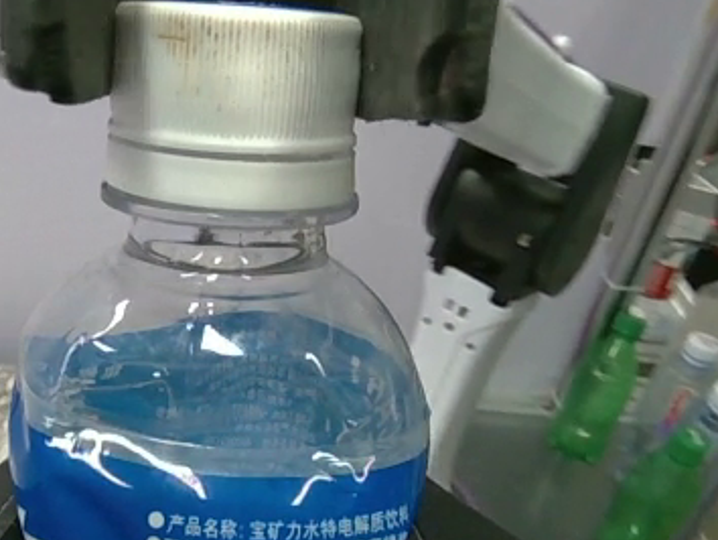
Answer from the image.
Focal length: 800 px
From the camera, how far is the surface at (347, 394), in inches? About 3.6 in
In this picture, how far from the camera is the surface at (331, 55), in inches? About 3.4 in
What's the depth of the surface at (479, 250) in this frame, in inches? About 20.0 in
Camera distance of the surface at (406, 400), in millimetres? About 98 mm
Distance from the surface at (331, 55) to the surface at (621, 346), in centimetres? About 82.1 cm
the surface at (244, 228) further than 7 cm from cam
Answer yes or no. Yes
